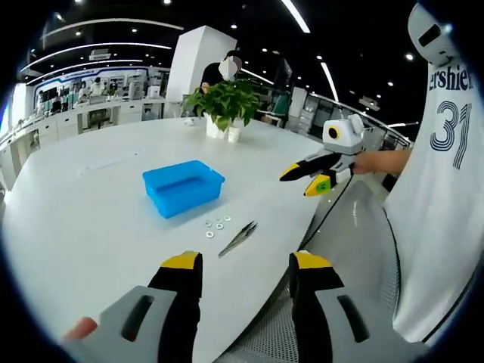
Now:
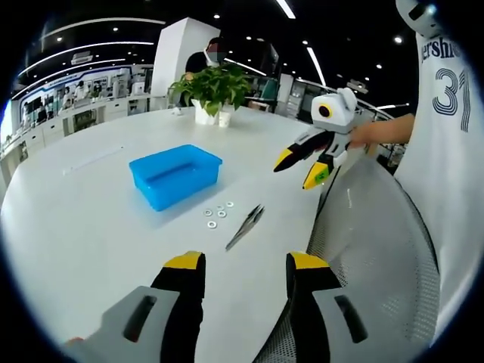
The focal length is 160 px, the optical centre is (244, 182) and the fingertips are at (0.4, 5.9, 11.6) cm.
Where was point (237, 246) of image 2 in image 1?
[229, 255]
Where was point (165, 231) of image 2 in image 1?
[168, 237]
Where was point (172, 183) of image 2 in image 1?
[179, 197]
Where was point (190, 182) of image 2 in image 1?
[194, 195]
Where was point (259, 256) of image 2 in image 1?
[246, 266]
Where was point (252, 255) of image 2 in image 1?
[241, 264]
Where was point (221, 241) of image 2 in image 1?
[215, 249]
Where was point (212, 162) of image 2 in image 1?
[215, 180]
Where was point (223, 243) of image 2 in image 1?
[217, 251]
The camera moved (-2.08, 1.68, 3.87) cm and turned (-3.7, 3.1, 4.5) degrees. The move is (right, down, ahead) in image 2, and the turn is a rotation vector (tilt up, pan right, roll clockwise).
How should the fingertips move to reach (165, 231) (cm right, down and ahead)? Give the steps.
Match in image 1: (168, 237)
Lens distortion: too large to triangulate
Estimated depth: about 21.4 cm
Right of the camera: about -12.1 cm
Down from the camera: about 7.3 cm
Offset = (right, down, depth) - fingertips = (-12.1, 7.3, 21.4) - (0.4, 5.9, 11.6) = (-12.5, 1.4, 9.8) cm
Would the fingertips close on that exact spot? no
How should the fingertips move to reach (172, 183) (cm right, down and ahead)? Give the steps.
Match in image 1: (179, 197)
Lens distortion: small
With the camera's turn undone = (179, 197) rotated by (3.7, -3.1, -4.5) degrees = (170, 192)
Disparity in y = 192 - 183 = 9 px, too small to triangulate
Estimated depth: about 24.2 cm
Right of the camera: about -11.7 cm
Down from the camera: about 0.1 cm
Offset = (right, down, depth) - fingertips = (-11.7, 0.1, 24.2) - (0.4, 5.9, 11.6) = (-12.1, -5.8, 12.6) cm
Would the fingertips close on that exact spot? no
